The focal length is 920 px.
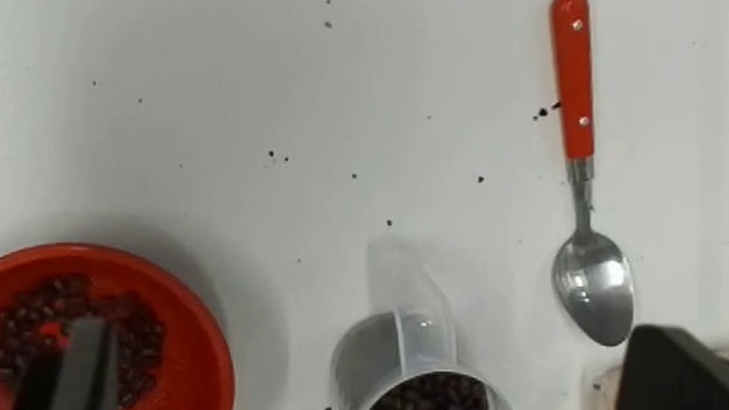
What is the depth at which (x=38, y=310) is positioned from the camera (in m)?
0.494

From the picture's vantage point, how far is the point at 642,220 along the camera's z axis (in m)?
0.558

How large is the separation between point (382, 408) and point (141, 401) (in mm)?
140

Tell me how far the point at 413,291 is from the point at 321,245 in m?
0.062

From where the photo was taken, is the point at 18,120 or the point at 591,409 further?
the point at 591,409

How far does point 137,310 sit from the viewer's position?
1.665 ft

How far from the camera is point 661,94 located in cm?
53.5

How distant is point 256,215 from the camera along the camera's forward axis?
50.8 cm

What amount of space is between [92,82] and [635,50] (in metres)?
0.284

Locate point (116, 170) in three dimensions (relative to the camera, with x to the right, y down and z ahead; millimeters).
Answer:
(-132, -19, 483)

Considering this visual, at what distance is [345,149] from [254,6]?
0.091 metres

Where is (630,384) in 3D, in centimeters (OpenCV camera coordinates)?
(4.4, 3.1, 16.6)

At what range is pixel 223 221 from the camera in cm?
50.5

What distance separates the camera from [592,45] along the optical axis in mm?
517

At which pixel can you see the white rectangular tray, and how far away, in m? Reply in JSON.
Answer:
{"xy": [202, 126], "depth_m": 0.486}

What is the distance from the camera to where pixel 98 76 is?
46.5 centimetres
